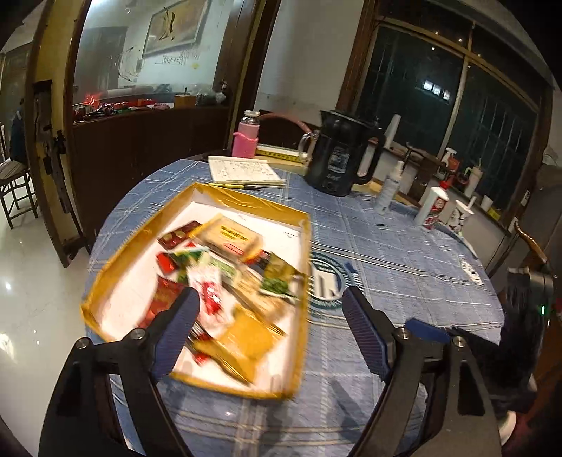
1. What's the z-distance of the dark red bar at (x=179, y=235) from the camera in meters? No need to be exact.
Seen from the camera, the dark red bar at (x=179, y=235) lies at a depth of 0.31 m.
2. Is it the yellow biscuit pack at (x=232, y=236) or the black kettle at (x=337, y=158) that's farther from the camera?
Of the pair the yellow biscuit pack at (x=232, y=236) and the black kettle at (x=337, y=158), the one farther out is the black kettle.
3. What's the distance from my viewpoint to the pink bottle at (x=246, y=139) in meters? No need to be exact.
From the lens, the pink bottle at (x=246, y=139) is about 0.68 m away.
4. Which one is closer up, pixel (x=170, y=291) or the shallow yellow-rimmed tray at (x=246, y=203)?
Looking at pixel (x=170, y=291) and the shallow yellow-rimmed tray at (x=246, y=203), the camera sits closer to pixel (x=170, y=291).
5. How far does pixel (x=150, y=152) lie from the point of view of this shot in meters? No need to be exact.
The z-distance from the camera to pixel (x=150, y=152) is 1.16 m.
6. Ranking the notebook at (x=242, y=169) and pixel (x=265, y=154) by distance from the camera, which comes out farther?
Between pixel (x=265, y=154) and the notebook at (x=242, y=169), the one that lies farther from the camera is pixel (x=265, y=154).
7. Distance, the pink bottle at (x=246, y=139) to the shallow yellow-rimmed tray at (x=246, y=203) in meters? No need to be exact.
The vector from the pink bottle at (x=246, y=139) to the shallow yellow-rimmed tray at (x=246, y=203) has a length of 0.37 m.
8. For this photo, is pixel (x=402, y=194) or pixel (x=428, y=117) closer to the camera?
Between pixel (x=402, y=194) and pixel (x=428, y=117), the lens is nearest to pixel (x=402, y=194).
